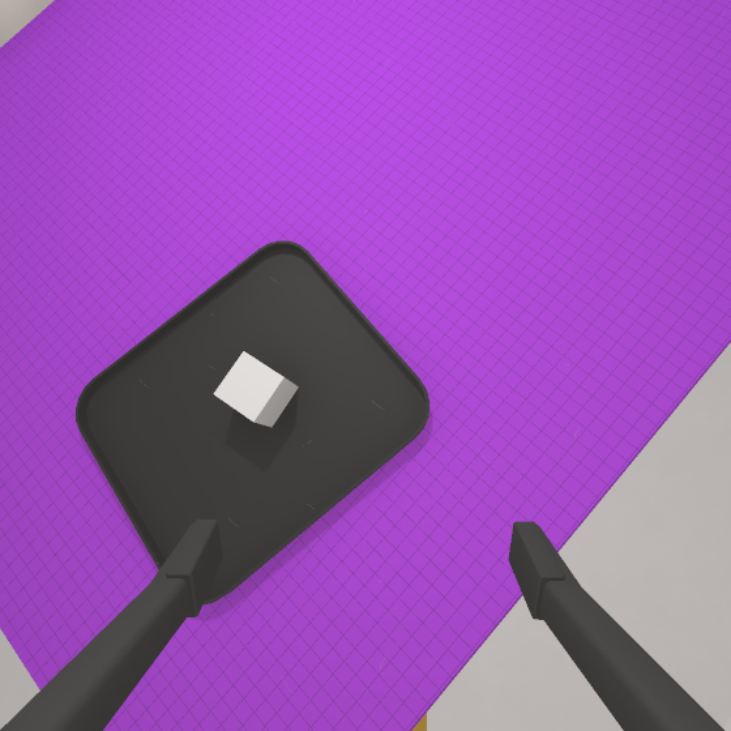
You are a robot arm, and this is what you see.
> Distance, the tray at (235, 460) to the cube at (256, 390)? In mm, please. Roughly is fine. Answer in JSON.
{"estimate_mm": 73}
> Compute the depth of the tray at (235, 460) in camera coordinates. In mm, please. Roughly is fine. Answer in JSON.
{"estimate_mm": 360}
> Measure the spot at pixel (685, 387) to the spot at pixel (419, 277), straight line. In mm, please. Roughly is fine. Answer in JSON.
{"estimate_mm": 229}
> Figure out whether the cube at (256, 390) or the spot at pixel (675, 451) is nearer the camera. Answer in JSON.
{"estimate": "cube at (256, 390)"}
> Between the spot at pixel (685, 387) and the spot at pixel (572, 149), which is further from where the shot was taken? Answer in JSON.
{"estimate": "spot at pixel (572, 149)"}
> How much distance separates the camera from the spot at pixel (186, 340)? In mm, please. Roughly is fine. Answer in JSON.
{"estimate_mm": 392}
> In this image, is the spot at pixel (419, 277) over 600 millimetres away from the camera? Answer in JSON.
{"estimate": false}
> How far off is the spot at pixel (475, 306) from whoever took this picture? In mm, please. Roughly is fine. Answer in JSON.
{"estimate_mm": 369}
